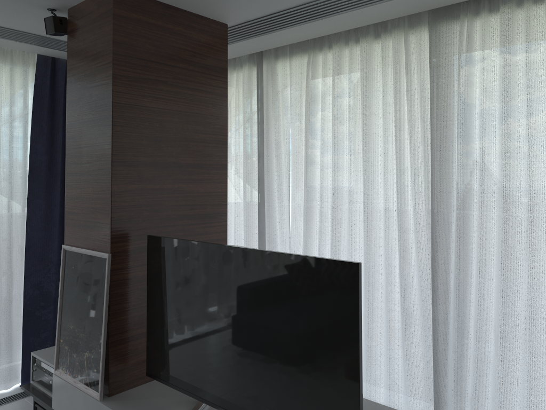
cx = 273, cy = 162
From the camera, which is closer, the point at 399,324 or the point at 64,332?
the point at 64,332

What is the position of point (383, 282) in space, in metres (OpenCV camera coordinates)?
(0.71, 0.77, 3.04)

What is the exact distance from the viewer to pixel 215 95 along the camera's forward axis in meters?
2.89

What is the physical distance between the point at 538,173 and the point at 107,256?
7.31ft

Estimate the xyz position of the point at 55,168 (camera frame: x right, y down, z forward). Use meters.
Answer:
(-1.74, 0.04, 3.77)

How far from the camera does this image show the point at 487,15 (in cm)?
261

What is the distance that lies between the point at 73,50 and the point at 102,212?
96 centimetres

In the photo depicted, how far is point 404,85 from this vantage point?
9.70 feet

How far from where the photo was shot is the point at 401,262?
2.88m

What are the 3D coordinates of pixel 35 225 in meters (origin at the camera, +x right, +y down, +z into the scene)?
(-1.85, 0.49, 3.68)

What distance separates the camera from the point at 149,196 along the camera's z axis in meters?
2.51

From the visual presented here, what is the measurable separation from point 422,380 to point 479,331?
0.52 m

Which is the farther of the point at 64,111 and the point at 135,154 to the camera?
the point at 64,111

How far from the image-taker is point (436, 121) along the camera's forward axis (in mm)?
2773

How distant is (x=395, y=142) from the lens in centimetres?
292

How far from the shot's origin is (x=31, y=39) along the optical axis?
3283mm

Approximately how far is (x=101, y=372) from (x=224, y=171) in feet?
4.18

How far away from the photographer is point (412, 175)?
2869 mm

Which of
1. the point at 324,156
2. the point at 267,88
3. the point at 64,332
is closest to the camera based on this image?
the point at 64,332

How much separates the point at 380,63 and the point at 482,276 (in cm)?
144

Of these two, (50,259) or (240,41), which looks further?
(50,259)

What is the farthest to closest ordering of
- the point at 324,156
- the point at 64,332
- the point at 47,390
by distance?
the point at 324,156, the point at 47,390, the point at 64,332

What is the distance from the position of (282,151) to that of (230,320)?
5.97 feet
